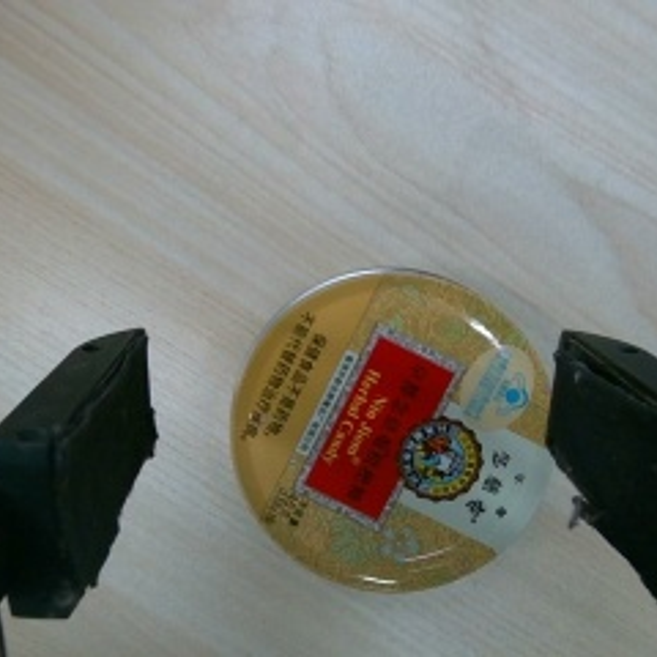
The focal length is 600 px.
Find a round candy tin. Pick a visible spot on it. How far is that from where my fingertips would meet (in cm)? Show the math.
Where the fingertips would meet: pixel (344, 362), depth ≈ 11.2 cm
Round candy tin: pixel (392, 461), depth ≈ 12.8 cm
Ahead = object depth - fingertip depth = 12.8 - 11.2 = 1.6 cm
Right of the fingertips ≈ 1.2 cm
Down from the fingertips ≈ 2.2 cm
Distance = √(ahead² + right² + down²) = √(1.6² + 1.2² + 2.2²) = 3.0 cm
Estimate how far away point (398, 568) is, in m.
0.129
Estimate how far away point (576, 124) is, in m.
0.145
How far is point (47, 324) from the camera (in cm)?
15.2
